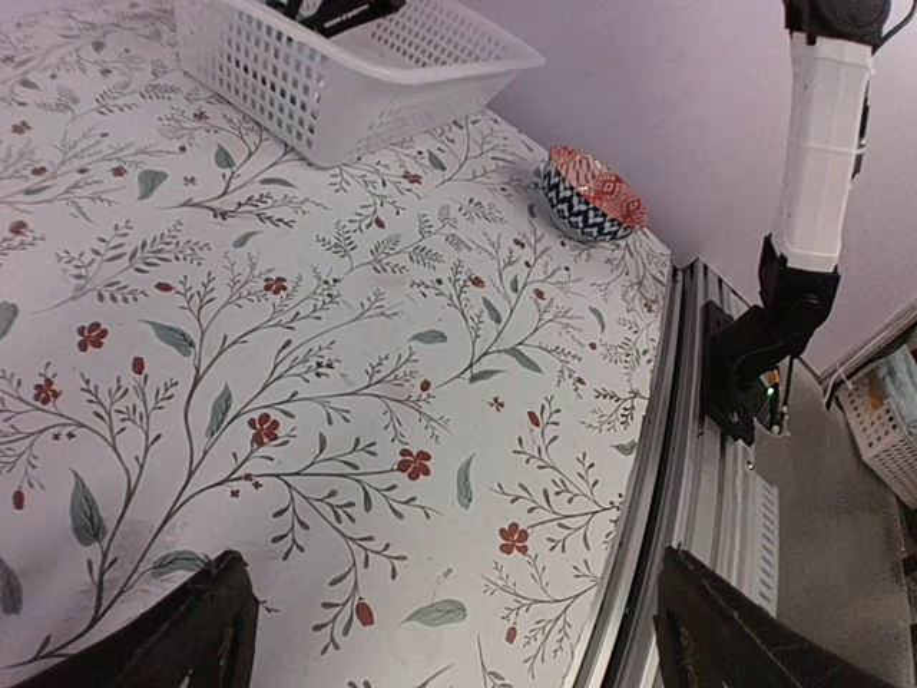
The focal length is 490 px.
**Give the distance from the end effector fingertips to the white basket at (341,96). I need it in centimeters. Round it.**
28 centimeters

